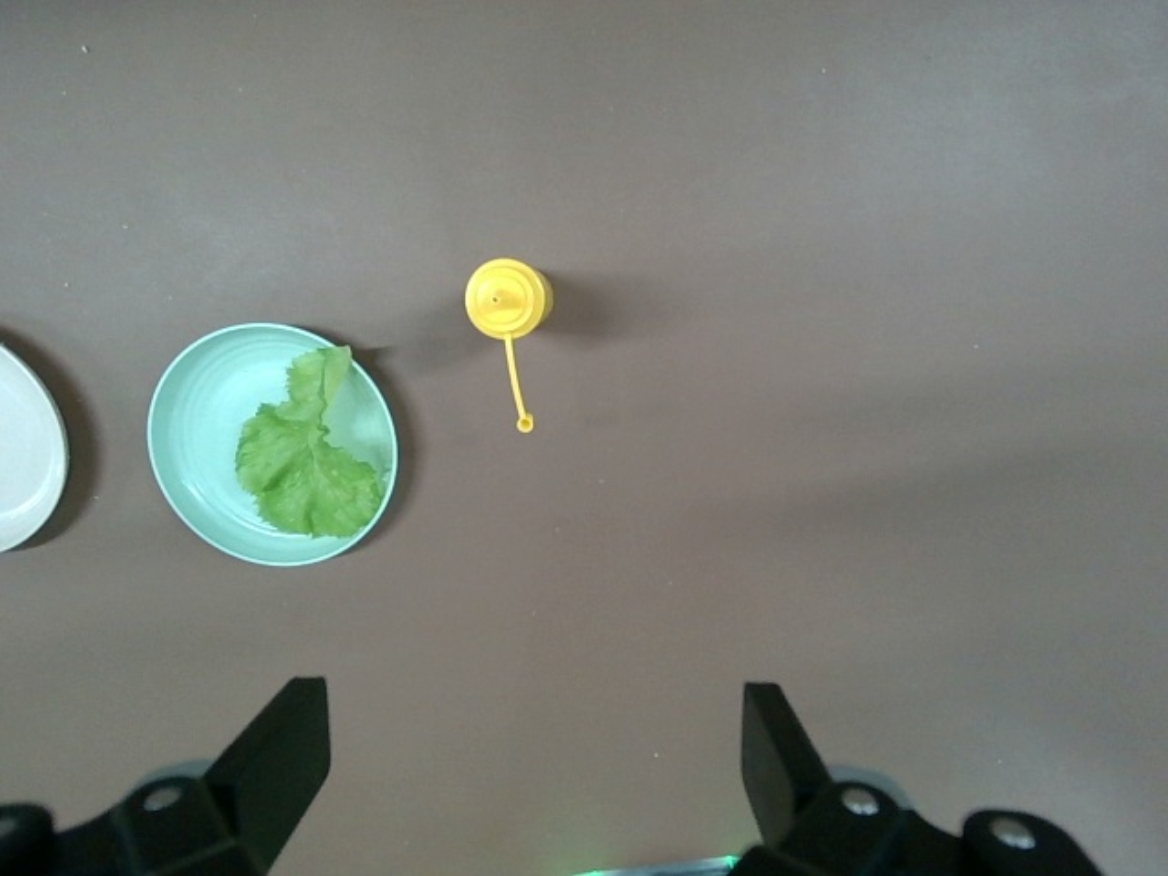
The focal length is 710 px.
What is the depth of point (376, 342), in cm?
56.6
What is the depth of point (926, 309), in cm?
56.0
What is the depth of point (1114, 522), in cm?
59.7
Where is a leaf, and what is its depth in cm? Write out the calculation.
Location: (312, 457)
Endpoints: (286, 386), (323, 534)
Span in the image = √((323 − 286)² + (534 − 386)²) = 153 px
Actual span ≈ 12.5 cm
Depth = focal length × actual span / span in the image = 710 × 12.5 / 153 = 58.0 cm
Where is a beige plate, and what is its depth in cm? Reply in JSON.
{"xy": [28, 448], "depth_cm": 57.1}
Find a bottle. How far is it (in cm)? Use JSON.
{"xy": [506, 298], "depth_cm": 41.1}
